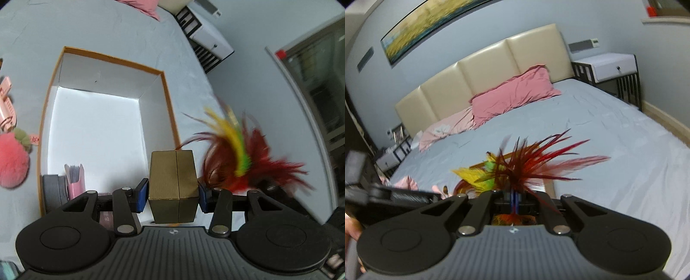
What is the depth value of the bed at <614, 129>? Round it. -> approximately 20 inches
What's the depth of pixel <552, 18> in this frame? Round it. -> approximately 44 inches
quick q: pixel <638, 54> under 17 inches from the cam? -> no
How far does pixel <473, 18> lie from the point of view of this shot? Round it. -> approximately 44 inches
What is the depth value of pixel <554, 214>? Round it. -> approximately 3 inches
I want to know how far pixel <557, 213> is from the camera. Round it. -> approximately 3 inches
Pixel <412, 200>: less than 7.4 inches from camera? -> yes
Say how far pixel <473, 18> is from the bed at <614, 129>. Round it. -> approximately 58 inches
